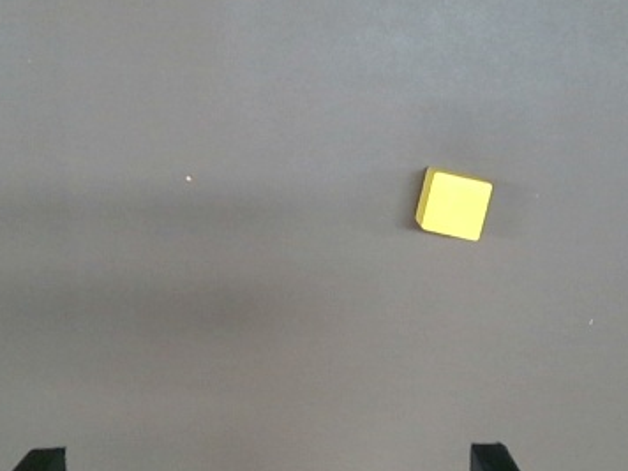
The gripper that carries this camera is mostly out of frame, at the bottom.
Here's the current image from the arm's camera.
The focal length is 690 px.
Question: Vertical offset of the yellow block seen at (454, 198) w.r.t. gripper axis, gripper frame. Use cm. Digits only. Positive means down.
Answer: -2.2

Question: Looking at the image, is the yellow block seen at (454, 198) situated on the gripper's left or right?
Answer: right

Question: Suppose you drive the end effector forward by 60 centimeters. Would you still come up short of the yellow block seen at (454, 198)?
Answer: no

